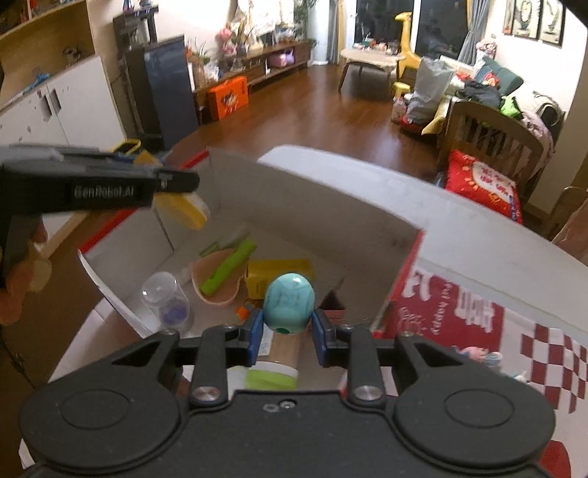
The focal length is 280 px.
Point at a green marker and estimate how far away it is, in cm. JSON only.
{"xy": [248, 246], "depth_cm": 31.3}
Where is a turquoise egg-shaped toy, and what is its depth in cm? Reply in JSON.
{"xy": [289, 302], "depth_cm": 12.5}
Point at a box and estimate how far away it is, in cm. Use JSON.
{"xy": [227, 97], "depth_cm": 217.2}
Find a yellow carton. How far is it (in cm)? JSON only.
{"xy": [260, 274], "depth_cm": 27.7}
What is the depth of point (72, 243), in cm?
130.1
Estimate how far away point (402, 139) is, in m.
2.02
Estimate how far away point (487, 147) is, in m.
1.23
